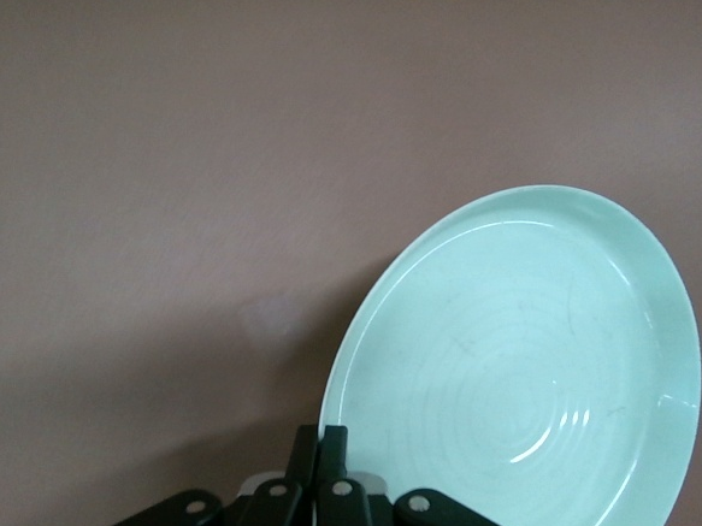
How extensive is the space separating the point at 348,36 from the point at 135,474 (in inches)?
8.83

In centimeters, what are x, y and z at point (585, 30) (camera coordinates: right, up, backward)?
(14.0, 13.8, -28.0)

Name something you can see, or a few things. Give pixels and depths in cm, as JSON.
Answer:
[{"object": "green plate", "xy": [526, 392], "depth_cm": 18.3}]

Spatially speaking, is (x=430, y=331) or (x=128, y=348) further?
(x=128, y=348)

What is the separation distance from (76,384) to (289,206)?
0.384ft

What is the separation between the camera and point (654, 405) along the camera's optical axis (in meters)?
0.20

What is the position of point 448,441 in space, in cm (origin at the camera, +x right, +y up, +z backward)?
(3.6, -6.6, -17.1)

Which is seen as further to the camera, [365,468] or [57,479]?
[57,479]

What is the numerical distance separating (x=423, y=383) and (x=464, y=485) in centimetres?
4.5

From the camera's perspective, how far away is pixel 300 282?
217 mm

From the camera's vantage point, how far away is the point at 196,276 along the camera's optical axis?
204 mm

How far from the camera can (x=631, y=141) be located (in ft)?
0.93

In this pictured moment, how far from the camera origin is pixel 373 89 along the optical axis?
237 mm

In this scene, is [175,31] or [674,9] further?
[674,9]

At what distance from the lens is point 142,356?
19.5 centimetres

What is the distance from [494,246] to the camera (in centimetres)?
17.2

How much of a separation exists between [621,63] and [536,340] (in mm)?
205

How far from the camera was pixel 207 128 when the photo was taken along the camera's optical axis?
0.21 metres
